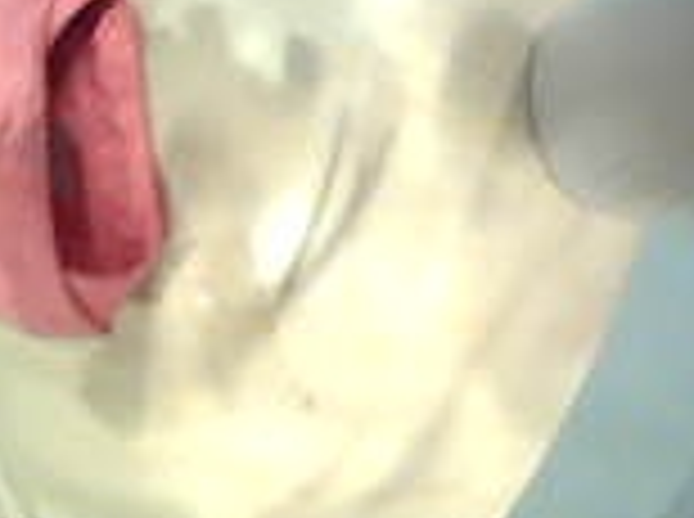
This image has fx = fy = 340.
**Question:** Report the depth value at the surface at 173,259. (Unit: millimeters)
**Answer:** About 180 millimeters.

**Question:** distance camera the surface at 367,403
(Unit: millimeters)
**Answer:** 227 millimeters.

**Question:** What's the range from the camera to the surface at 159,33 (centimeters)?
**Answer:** Roughly 14.5 centimeters from the viewpoint.

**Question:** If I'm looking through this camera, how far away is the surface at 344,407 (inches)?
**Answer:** Roughly 8.8 inches.

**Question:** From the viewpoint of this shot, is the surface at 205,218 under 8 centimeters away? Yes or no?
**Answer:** No

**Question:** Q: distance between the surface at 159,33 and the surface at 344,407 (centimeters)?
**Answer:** I get 24.9 centimeters.

